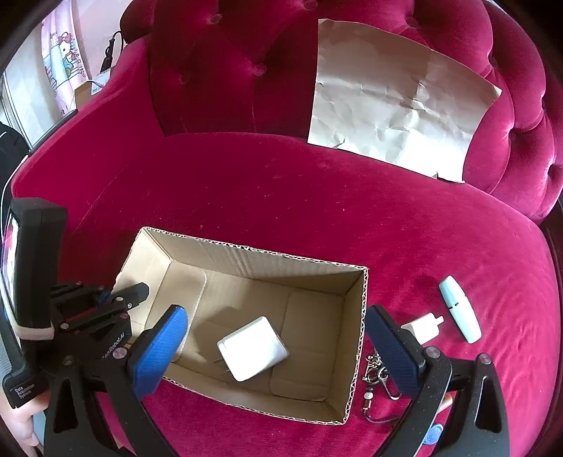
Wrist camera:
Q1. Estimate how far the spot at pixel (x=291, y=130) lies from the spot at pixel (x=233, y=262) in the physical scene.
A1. It's about 0.303 metres.

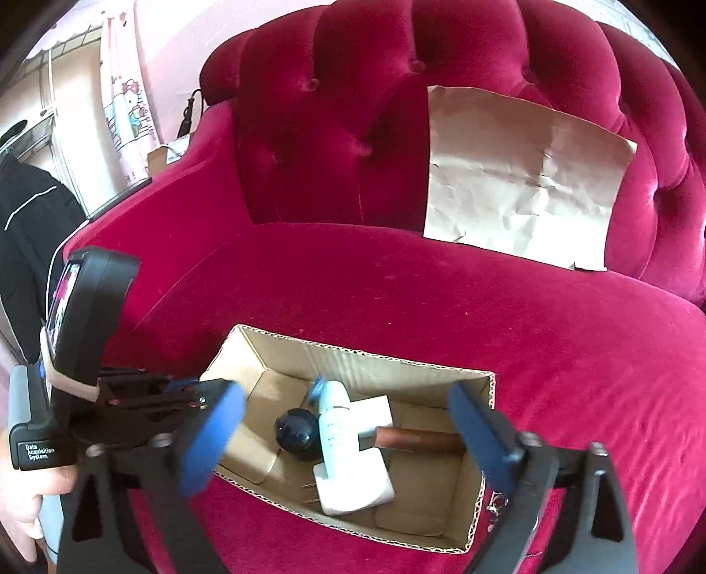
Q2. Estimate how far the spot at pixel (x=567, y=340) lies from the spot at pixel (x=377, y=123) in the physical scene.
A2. It's about 0.404 metres.

